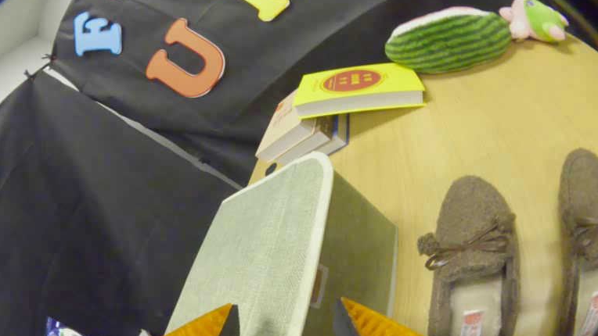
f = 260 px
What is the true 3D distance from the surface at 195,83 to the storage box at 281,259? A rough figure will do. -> 95 cm.
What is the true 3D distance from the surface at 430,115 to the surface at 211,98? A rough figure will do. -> 79 cm.
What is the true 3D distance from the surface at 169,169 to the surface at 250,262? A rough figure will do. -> 100 cm.
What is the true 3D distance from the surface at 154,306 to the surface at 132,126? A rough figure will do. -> 97 cm.
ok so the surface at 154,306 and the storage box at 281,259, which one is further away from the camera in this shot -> The surface at 154,306.
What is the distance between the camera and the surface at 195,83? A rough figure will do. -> 90 cm.
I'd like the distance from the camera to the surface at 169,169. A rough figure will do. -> 104 cm.
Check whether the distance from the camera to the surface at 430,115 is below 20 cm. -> No.
